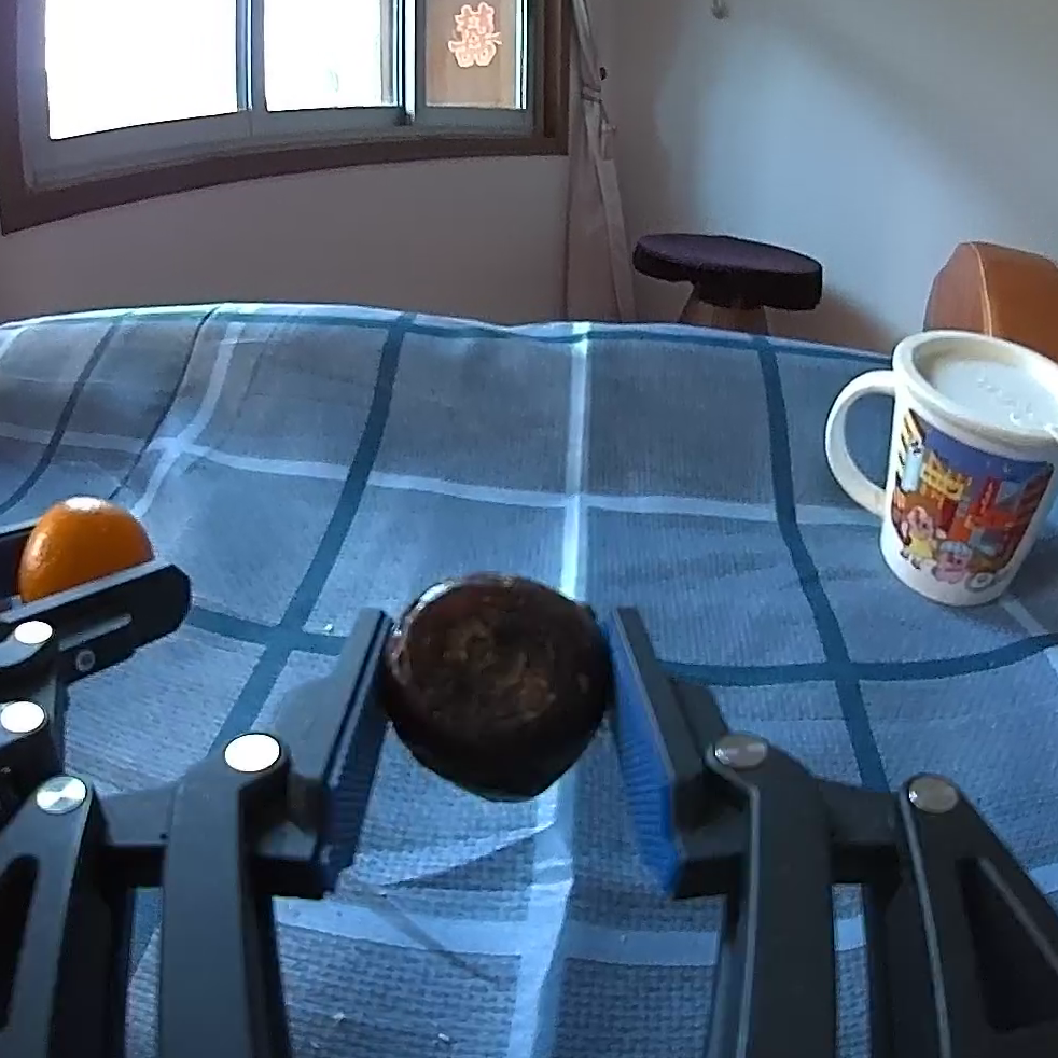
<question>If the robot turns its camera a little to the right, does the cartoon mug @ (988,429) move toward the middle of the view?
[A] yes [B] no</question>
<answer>[A] yes</answer>
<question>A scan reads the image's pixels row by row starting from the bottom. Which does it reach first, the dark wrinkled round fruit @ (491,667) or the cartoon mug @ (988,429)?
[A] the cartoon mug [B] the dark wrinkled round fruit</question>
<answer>[B] the dark wrinkled round fruit</answer>
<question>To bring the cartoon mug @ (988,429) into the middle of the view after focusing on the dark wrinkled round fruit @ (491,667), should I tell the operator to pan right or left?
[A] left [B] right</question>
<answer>[B] right</answer>
